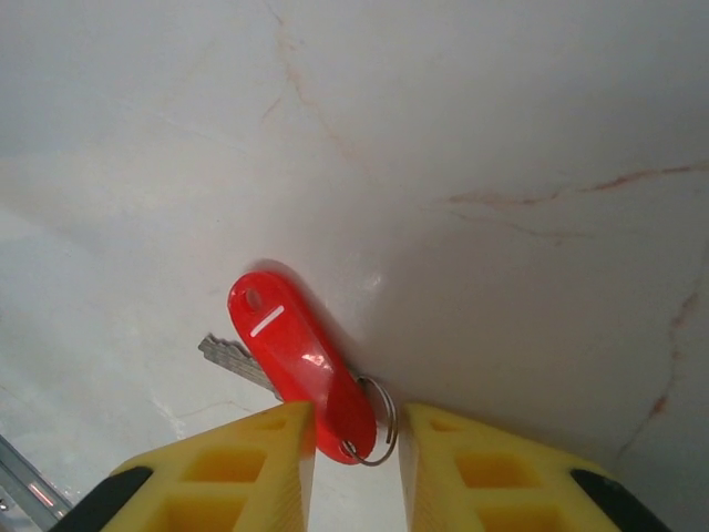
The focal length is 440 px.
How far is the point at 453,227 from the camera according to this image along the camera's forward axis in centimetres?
7.3

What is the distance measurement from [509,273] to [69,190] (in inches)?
5.36

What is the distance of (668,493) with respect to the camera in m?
0.067

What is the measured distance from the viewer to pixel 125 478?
0.062m

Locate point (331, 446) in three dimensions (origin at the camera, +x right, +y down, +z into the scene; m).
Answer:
(-0.005, 0.040, 0.097)

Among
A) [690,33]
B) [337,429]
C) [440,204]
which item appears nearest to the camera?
[690,33]

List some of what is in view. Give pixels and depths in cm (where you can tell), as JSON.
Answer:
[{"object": "red-tagged key", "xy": [297, 365], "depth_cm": 9.6}, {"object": "small ring", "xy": [383, 426]}]

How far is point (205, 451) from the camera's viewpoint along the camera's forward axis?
70 millimetres

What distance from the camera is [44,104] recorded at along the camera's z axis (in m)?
0.130

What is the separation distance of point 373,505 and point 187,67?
0.362ft

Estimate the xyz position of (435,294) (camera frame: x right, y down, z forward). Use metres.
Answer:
(0.015, 0.005, 0.079)

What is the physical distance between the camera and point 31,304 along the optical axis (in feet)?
0.605

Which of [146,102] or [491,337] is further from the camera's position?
[146,102]

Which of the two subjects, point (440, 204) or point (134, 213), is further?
point (134, 213)

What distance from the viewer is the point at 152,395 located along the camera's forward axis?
15.0 cm

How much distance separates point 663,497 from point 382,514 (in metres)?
0.060

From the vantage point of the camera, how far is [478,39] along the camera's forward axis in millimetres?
62

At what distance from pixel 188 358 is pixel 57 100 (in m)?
0.085
